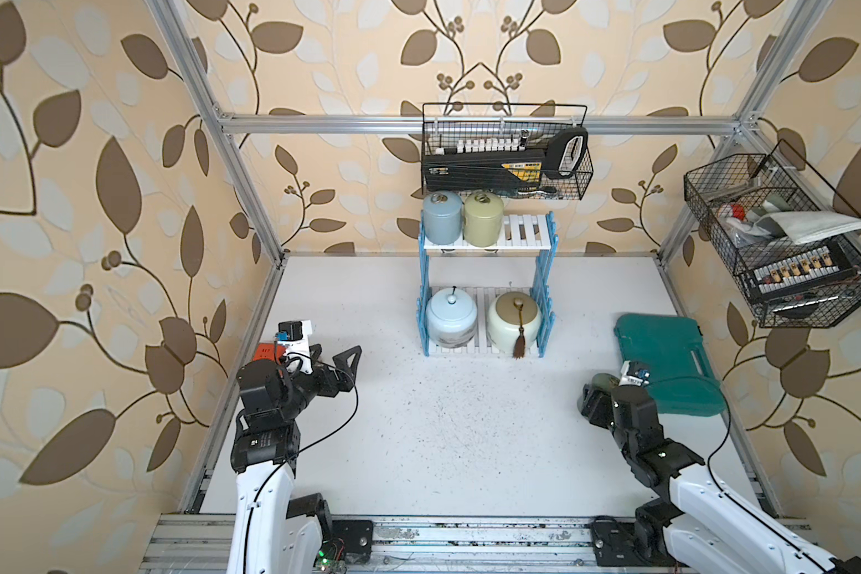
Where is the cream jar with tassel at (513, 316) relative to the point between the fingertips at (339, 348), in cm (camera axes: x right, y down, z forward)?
36.3, -5.4, 14.5
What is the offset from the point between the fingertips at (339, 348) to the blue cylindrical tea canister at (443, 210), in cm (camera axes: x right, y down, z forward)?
20.2, -27.2, 2.1
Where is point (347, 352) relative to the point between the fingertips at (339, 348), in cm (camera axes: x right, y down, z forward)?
3.3, -0.1, -6.4
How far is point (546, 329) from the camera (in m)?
0.955
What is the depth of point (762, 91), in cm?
85.8
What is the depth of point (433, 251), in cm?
127.6
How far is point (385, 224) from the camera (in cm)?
118.3
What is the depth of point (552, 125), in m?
0.918
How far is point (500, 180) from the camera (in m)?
0.867
